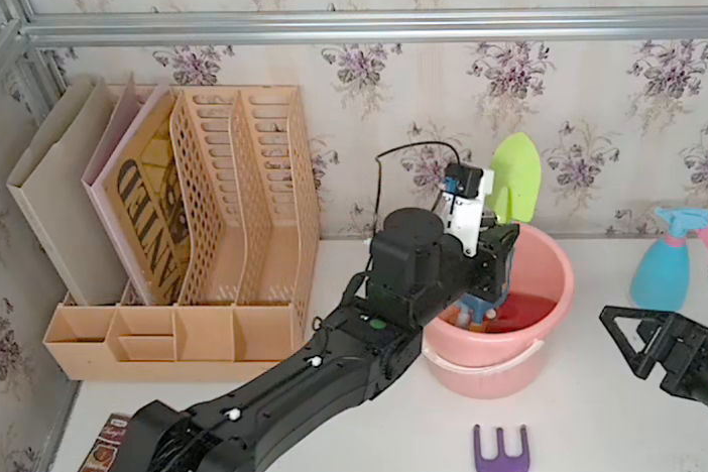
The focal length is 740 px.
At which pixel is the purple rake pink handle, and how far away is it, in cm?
(505, 468), 95.4 cm
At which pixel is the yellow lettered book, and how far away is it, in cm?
(137, 191), 94.9 cm
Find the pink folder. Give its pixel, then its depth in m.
(133, 112), 0.950 m
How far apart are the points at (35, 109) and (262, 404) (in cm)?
72.1
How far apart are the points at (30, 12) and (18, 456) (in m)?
0.582
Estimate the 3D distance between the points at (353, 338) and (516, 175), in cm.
28.7
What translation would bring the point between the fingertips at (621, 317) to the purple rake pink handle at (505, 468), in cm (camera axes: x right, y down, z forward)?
-9.8, 19.9, 22.0
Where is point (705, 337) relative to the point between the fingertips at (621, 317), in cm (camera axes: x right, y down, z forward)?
4.8, 1.6, -10.0
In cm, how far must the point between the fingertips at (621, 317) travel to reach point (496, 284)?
13.2
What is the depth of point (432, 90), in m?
1.079
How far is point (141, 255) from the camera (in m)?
0.973
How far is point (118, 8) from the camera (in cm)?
97.4
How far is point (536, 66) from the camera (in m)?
1.056
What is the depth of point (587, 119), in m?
1.123
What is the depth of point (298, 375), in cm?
58.6
